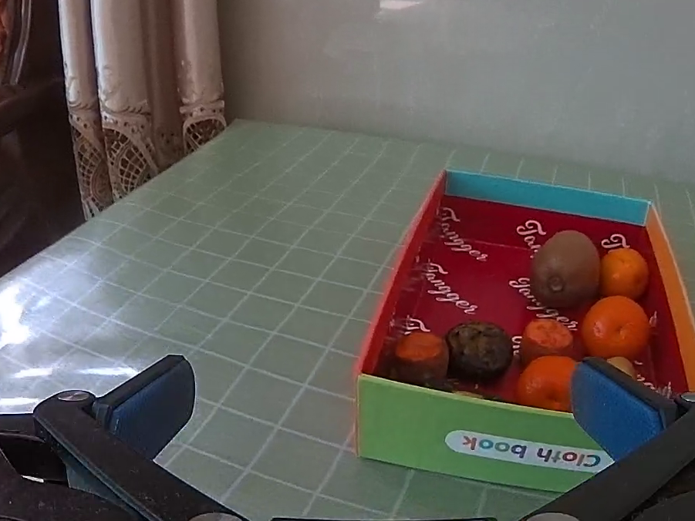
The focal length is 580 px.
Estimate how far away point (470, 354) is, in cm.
29.7
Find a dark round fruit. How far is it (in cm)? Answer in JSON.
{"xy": [481, 349], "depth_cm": 29.9}
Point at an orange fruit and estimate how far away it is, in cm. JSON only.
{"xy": [614, 324], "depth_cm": 30.3}
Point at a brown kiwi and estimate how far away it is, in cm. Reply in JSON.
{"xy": [562, 266], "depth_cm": 34.6}
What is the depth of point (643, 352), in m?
0.302
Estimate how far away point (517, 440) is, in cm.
22.7
